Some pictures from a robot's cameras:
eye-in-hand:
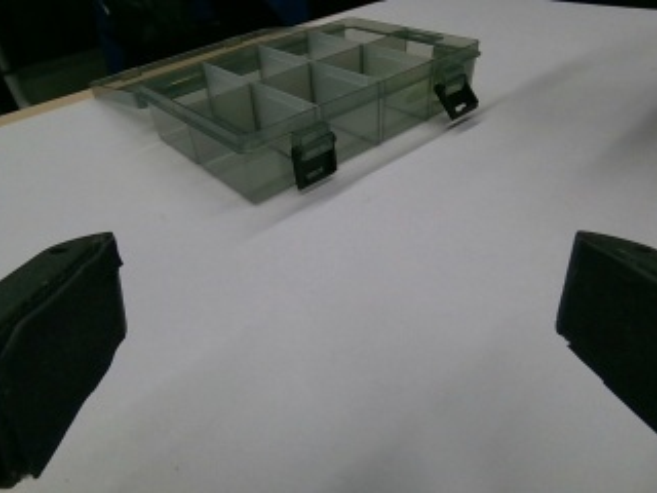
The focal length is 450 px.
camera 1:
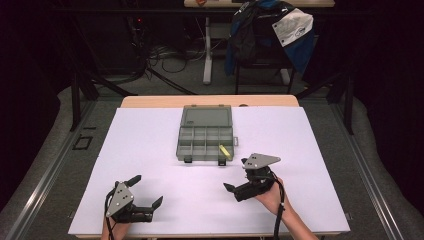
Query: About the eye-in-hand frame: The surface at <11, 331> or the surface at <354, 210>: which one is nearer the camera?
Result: the surface at <11, 331>
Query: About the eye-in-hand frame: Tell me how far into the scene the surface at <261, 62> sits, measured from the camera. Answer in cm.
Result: 33.9 centimetres
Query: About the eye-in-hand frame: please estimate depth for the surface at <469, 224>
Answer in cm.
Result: 22.1 centimetres
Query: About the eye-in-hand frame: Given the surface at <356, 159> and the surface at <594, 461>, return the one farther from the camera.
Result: the surface at <356, 159>
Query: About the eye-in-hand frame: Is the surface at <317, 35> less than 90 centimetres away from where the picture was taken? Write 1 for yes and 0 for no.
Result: 1
